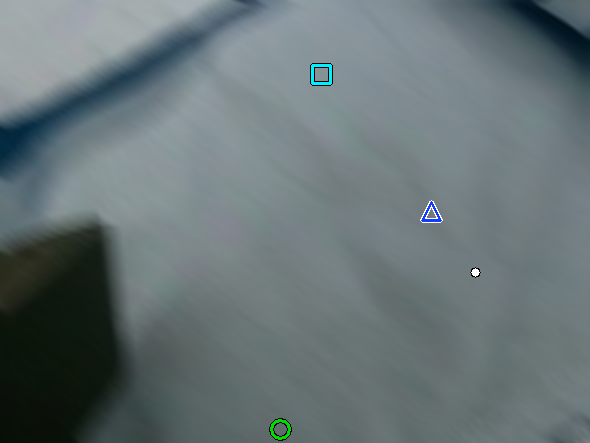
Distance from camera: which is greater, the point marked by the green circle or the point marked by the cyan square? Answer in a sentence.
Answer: It's the point marked by the cyan square.
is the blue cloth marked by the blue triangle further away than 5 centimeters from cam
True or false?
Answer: true
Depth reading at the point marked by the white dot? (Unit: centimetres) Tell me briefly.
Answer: Estimated at 9.8 centimeters.
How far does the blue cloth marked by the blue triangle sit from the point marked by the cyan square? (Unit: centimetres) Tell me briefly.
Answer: roughly 3.2 centimeters
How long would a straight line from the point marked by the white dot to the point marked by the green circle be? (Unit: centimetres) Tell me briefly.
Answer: Looks like 3.5 centimeters.
